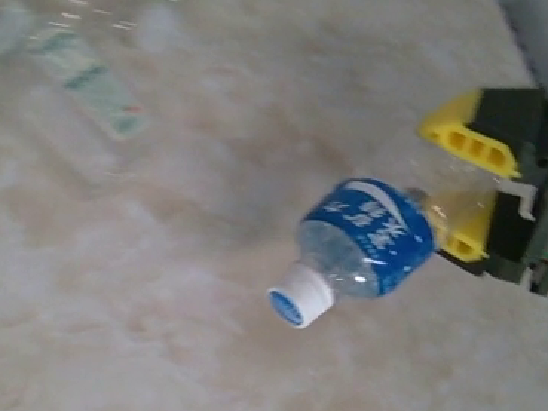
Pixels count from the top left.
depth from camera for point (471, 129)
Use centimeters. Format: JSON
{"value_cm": 34.1}
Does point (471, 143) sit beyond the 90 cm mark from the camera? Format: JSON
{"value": false}
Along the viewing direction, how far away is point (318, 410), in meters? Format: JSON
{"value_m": 0.398}
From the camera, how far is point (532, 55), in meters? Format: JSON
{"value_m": 0.788}
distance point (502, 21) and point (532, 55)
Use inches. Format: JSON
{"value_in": 3.3}
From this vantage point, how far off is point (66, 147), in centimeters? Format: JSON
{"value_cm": 36.7}
